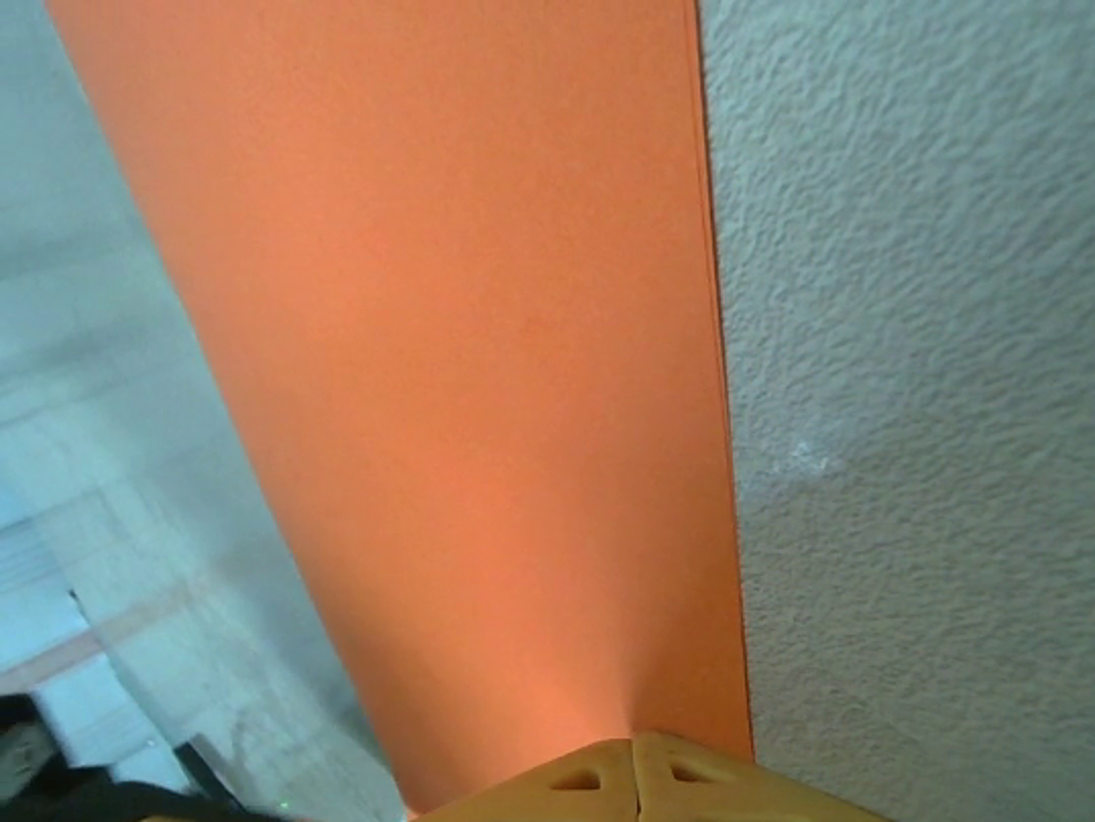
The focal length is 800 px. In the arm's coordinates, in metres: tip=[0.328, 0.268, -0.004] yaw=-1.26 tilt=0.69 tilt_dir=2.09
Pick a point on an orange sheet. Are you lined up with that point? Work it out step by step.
Orange sheet: at (428, 212)
Where the gripper would land, going straight down: (652, 771)
Error right in the picture: about -0.024 m
Error up in the picture: about 0.061 m
Picture right, in the arm's axes = (cos(yaw), sin(yaw)) = (cos(-1.26), sin(-1.26)) = (0.306, -0.952)
Picture up, in the arm's axes = (-sin(yaw), cos(yaw)) = (0.952, 0.306)
Move = error right * picture right + error up * picture up = -0.024 * (0.306, -0.952) + 0.061 * (0.952, 0.306) = (0.051, 0.042) m
Goal = tip + move = (0.328, 0.268) + (0.051, 0.042) = (0.379, 0.310) m
Length of the move = sqrt(0.051^2 + 0.042^2) = 0.066 m
Lined up (within 0.02 m)? 0.066 >= 0.02, so no
